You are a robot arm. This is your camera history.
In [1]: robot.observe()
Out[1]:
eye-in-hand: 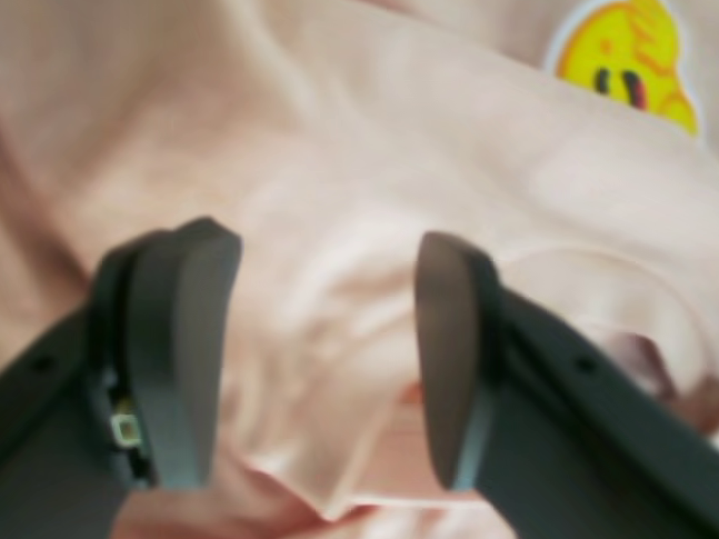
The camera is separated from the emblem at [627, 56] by 9.1 in.
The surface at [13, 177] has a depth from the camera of 5.4 in.
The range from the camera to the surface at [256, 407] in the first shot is 5.5 in.
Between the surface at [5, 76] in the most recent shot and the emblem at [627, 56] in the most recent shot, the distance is 8.0 in.
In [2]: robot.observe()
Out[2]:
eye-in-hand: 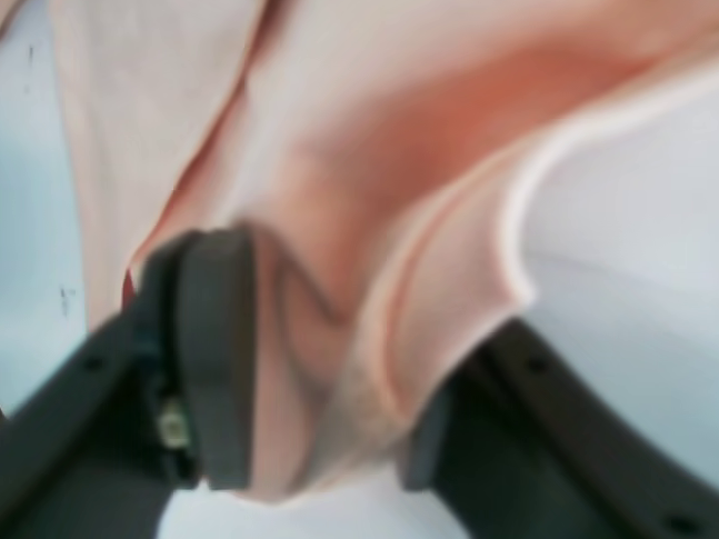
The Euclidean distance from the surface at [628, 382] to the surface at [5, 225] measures 12.2 in.
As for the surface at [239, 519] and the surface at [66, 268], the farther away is the surface at [66, 268].
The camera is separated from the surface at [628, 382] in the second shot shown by 3.7 in.
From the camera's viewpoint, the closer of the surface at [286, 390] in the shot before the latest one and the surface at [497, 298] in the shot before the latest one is the surface at [497, 298] in the shot before the latest one.
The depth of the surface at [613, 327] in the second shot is 3.5 in.
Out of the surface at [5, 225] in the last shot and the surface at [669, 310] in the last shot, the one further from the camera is the surface at [5, 225] in the last shot.
